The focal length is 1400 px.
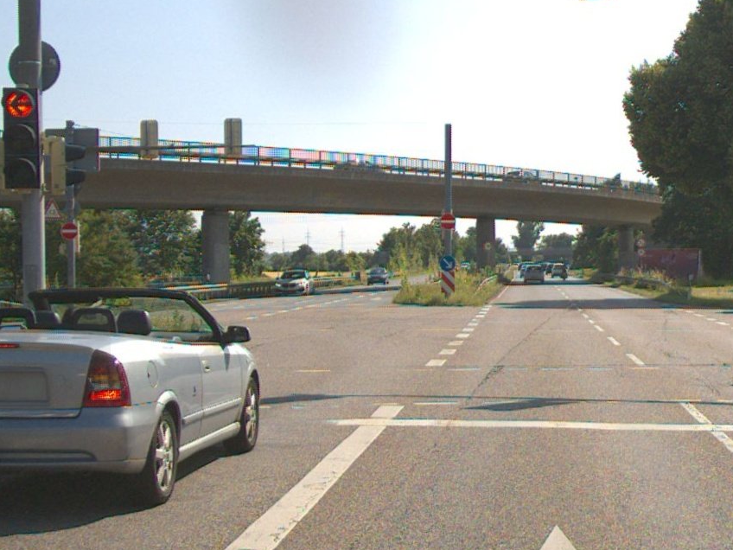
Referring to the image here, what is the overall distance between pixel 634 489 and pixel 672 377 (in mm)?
9654

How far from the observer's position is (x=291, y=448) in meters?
11.9

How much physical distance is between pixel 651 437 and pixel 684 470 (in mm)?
2046

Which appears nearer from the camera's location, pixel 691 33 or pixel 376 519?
pixel 376 519

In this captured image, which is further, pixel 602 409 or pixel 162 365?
pixel 602 409

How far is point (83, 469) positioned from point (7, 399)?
1.98ft

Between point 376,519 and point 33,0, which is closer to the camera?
point 376,519

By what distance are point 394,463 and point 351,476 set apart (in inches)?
29.6

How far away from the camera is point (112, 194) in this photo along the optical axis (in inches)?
2998

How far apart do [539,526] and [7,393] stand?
10.7ft

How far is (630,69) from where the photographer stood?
61772 mm

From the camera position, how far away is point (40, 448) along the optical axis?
854 centimetres

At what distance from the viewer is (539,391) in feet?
54.9

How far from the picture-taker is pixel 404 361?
22122 millimetres

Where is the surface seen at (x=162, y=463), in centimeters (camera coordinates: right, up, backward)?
(-129, -114, -920)

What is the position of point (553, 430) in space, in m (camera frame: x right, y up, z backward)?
(1.72, -1.36, -12.77)

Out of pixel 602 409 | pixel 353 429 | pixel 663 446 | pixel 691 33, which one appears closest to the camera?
pixel 663 446

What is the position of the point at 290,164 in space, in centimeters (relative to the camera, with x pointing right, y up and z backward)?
(-427, 600, -8087)

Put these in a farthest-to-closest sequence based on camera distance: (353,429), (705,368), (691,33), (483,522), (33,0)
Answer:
(691,33)
(705,368)
(33,0)
(353,429)
(483,522)

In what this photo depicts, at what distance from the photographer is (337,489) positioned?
377 inches

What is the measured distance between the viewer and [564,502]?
8.77 m

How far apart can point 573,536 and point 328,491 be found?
2.18m

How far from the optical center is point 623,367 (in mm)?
20792
